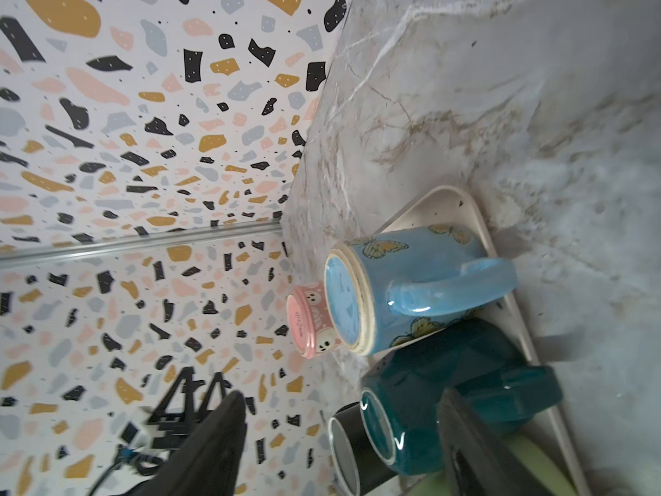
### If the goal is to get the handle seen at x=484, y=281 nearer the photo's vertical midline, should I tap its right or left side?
right

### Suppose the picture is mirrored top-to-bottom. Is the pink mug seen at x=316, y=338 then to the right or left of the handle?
left

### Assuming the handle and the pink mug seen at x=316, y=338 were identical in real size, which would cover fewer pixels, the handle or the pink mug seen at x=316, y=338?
the pink mug

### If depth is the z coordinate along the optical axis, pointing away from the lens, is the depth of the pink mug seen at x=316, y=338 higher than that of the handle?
yes

